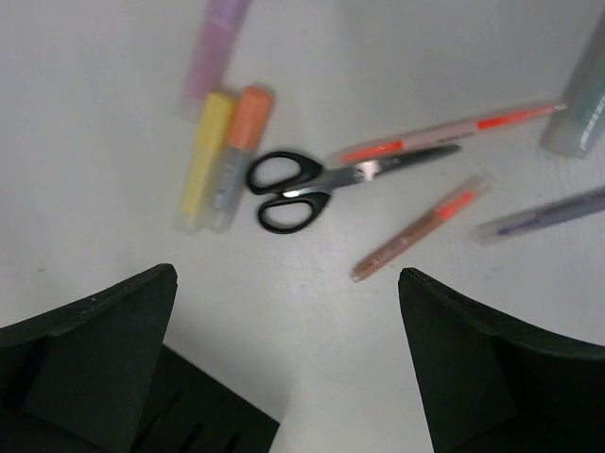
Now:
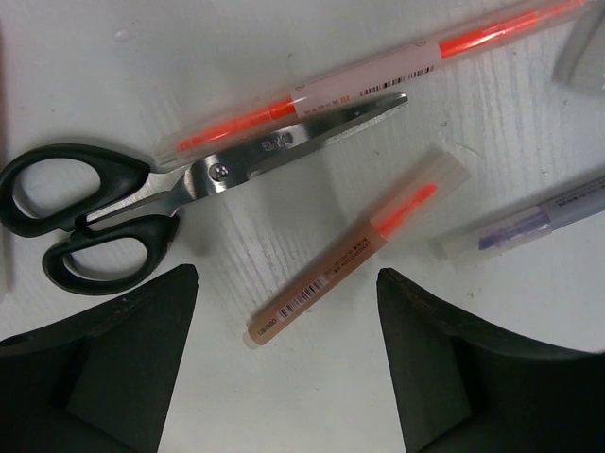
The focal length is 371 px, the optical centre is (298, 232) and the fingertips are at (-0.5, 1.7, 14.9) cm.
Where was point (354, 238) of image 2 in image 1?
[425, 218]
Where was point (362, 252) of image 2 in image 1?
[428, 226]
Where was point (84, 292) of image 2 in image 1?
[270, 230]
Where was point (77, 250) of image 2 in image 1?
[275, 205]
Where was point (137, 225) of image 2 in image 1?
[310, 195]
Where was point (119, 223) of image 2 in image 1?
[301, 194]
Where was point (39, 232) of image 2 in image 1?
[261, 193]
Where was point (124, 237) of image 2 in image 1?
[301, 202]
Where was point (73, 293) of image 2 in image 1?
[265, 229]
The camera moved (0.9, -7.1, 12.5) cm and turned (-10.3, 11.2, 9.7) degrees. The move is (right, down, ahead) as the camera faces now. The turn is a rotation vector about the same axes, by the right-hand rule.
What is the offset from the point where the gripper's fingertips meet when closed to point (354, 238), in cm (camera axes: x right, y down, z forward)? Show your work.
In image 1: (425, 218)
Lens distortion: small
With the camera's turn undone = (425, 218) rotated by (10.3, -11.2, -9.7) degrees = (341, 137)
Shift in y = 137 - 238 = -101 px
Pixels from centre = 137 - 232 = -95 px
Depth = (focal length · move down - pixels from centre · move ahead) / shift = (371 · (-7.1) - (-95) · 12.5) / (-101) = (-2634.1 - (-1187.5)) / (-101) = -1446.6 / (-101) = 14.3 cm
Right of the camera = (x - centre x) · depth / focal length = (354 - 298) · 14.3 / 371 = 2.2 cm
Down from the camera = (y - centre y) · depth / focal length = (238 - 232) · 14.3 / 371 = 0.2 cm
From the fingertips = (right, down, depth) - fingertips = (2.2, 0.2, 14.3) - (-0.5, 1.7, 14.9) = (2.7, -1.5, -0.6) cm
If I closed now, would that point be between the fingertips? maybe
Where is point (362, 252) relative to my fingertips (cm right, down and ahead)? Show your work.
In image 1: (428, 226)
Lens distortion: small
With the camera's turn undone = (428, 226) rotated by (10.3, -11.2, -9.7) degrees = (345, 145)
Shift in y = 145 - 252 = -107 px
Pixels from centre = 145 - 232 = -87 px
Depth = (focal length · move down - pixels from centre · move ahead) / shift = (371 · (-7.1) - (-87) · 12.5) / (-107) = (-2634.1 - (-1087.5)) / (-107) = -1546.6 / (-107) = 14.5 cm
Right of the camera = (x - centre x) · depth / focal length = (362 - 298) · 14.5 / 371 = 2.5 cm
Down from the camera = (y - centre y) · depth / focal length = (252 - 232) · 14.5 / 371 = 0.8 cm
From the fingertips = (right, down, depth) - fingertips = (2.5, 0.8, 14.5) - (-0.5, 1.7, 14.9) = (3.0, -0.9, -0.4) cm
If I closed now, would that point be between the fingertips? maybe
